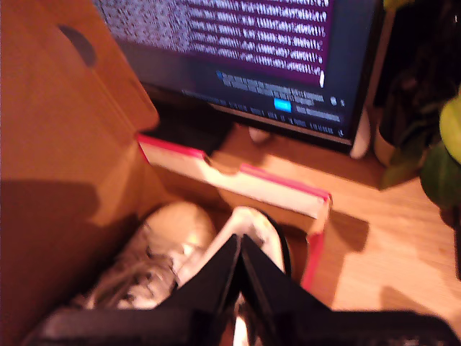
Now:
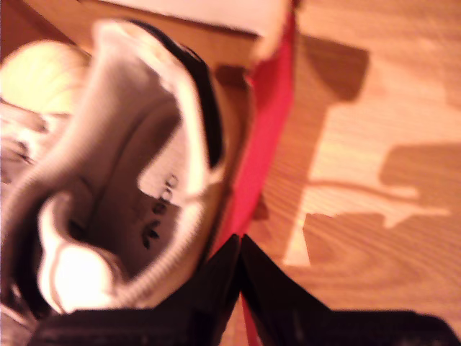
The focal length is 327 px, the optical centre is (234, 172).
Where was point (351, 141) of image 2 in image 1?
[361, 277]
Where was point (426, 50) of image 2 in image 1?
[403, 225]
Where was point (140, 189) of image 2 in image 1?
hidden
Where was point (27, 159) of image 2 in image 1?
[172, 270]
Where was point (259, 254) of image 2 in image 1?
on the gripper
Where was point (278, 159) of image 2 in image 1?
[314, 285]
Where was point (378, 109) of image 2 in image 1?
[376, 258]
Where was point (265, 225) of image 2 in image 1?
hidden
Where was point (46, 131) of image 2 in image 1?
[184, 254]
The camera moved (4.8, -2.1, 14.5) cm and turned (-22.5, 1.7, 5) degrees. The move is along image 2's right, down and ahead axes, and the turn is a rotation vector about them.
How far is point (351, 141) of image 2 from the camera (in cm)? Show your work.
In image 1: (361, 277)
Lens distortion: small
Corrected for the turn = (361, 277) rotated by (22.5, -1.7, -5) degrees = (348, 134)
Disparity in y = 134 − 141 = -7 px, too small to triangulate
Depth by eye ≈ 21.3 cm
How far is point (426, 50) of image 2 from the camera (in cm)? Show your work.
In image 1: (403, 225)
Lens distortion: small
Corrected for the turn = (403, 225) rotated by (22.5, -1.7, -5) degrees = (393, 80)
Disparity in x = 393 − 426 = -33 px
Pixels from centre = 393 − 234 = 159 px
Depth = (focal length × move right − pixels from centre × move ahead) / disparity = (327 × 4.8 − 159 × 14.5) / (-33) = (1569.6 − 2305.5) / (-33) = -735.9 / (-33) = 22.3 cm
